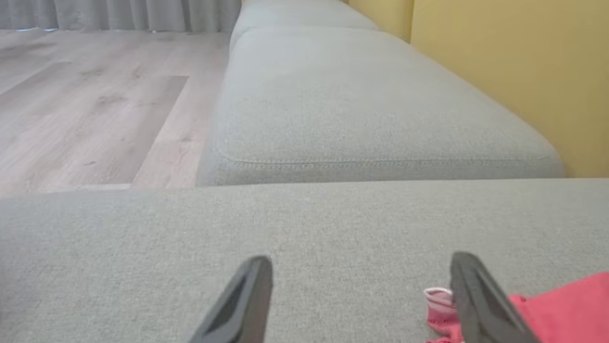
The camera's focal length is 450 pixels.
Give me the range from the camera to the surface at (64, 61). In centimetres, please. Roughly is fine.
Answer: Maybe 272 cm.
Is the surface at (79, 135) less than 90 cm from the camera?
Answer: No.
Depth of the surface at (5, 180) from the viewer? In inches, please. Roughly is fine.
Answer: Maybe 53 in.
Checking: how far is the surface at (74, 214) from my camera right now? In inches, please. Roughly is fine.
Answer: I'd say 17 in.
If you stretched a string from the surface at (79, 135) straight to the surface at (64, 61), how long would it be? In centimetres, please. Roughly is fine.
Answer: 127 cm or so.
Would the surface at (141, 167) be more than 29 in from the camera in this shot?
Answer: Yes.
